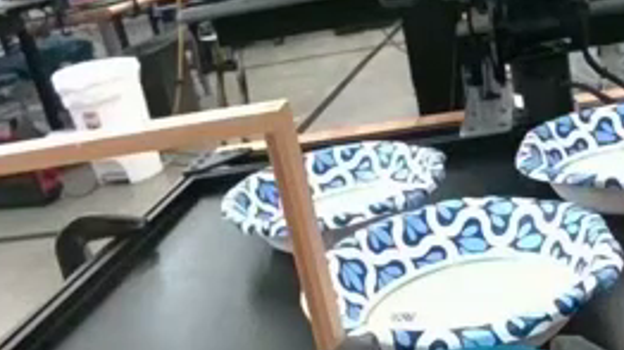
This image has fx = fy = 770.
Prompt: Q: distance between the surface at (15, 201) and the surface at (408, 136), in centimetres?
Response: Approx. 379.6 centimetres

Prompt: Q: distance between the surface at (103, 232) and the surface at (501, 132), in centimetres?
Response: Approx. 37.8 centimetres

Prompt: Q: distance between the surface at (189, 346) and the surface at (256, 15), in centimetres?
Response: Approx. 78.1 centimetres

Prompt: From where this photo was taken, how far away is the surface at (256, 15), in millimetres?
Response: Approx. 1206 millimetres

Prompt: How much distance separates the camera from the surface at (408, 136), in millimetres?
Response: Approx. 808 millimetres

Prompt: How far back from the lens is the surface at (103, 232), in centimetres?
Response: Approx. 69.6 centimetres

